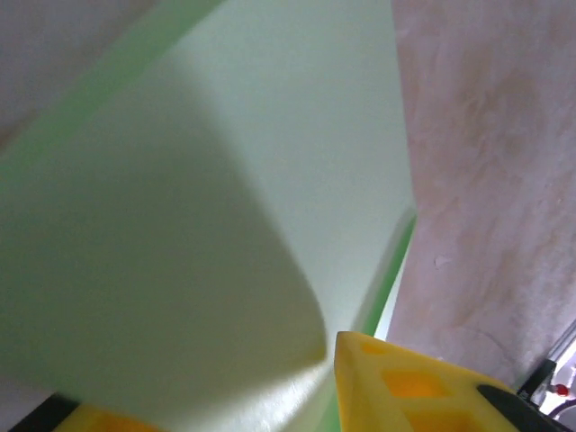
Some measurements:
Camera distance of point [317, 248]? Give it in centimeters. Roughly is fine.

Close to 10 cm.

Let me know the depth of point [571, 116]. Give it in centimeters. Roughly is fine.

Roughly 21 cm from the viewpoint.

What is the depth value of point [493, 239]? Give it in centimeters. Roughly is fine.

Point [493, 239] sits about 20 cm away.

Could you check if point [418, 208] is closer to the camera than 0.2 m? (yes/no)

yes

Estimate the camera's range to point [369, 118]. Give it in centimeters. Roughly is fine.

Depth: 10 cm.

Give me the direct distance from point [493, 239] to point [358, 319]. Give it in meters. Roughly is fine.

It comes to 0.12 m.

